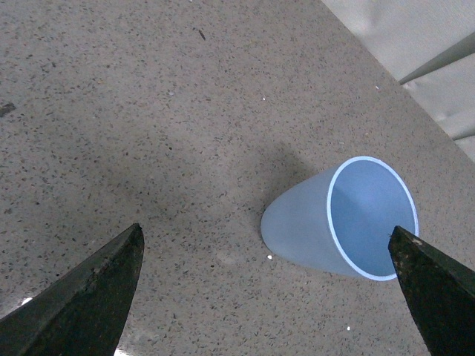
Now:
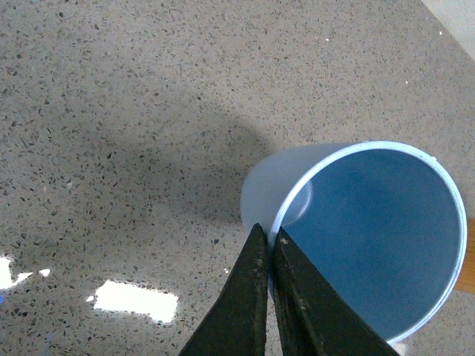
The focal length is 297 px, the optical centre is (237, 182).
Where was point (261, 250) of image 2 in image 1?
on the gripper
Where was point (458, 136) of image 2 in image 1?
out of view
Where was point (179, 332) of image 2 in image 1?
out of view
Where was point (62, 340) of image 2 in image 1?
out of view
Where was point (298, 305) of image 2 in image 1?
on the gripper
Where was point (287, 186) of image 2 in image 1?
moved
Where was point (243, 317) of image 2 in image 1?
on the gripper
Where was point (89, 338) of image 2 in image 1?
out of view
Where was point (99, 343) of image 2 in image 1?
out of view
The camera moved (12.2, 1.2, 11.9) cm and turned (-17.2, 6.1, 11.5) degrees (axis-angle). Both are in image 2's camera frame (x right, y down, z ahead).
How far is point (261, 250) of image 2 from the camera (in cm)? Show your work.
In image 1: it moves with the camera, so can't triangulate
Estimated depth ~ 8.4 cm
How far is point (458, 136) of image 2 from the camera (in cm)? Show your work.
In image 1: out of view, so can't triangulate
Estimated depth ~ 37.9 cm
